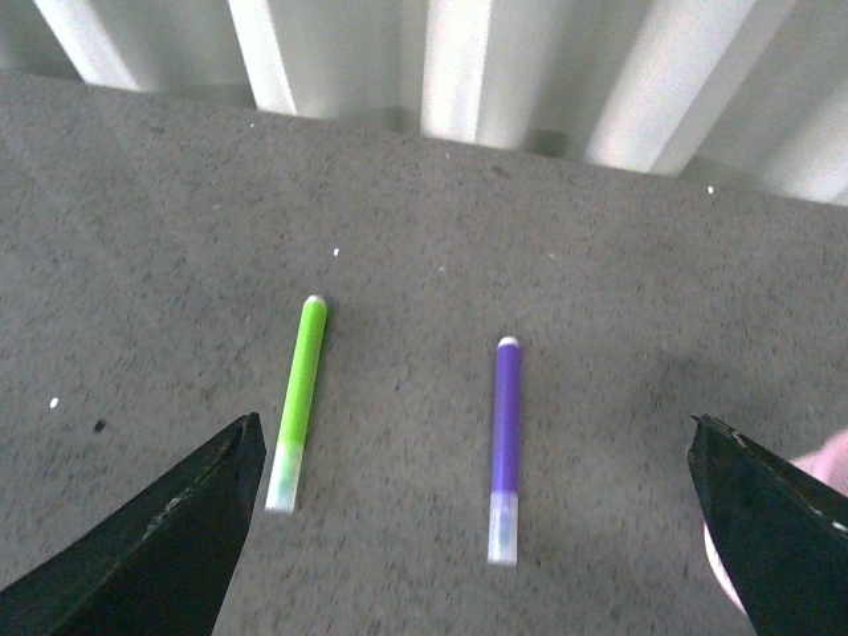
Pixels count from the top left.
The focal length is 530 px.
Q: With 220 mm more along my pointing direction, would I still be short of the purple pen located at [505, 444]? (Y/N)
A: N
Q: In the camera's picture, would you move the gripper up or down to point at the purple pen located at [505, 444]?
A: down
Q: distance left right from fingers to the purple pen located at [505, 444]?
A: 38 mm to the right
